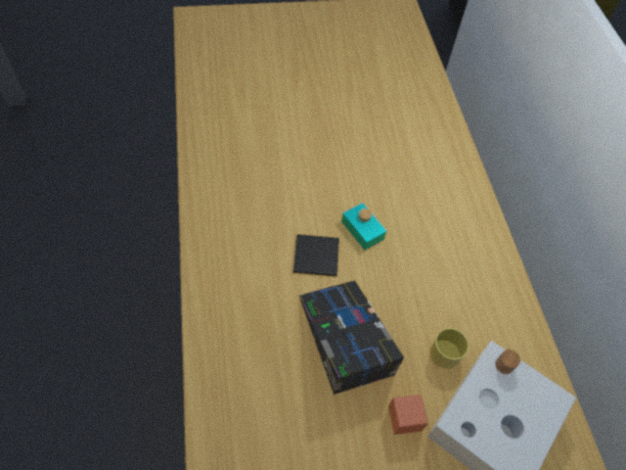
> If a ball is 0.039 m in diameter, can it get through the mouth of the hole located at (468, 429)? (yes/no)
no
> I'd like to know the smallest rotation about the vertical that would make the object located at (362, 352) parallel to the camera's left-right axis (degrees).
72
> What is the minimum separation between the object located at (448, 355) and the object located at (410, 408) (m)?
0.071
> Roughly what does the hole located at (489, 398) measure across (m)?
0.030
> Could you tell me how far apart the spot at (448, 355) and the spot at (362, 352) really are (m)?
0.159
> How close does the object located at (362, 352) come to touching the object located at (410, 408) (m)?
0.040
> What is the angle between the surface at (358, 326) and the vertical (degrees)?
67
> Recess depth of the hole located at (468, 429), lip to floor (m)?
0.032
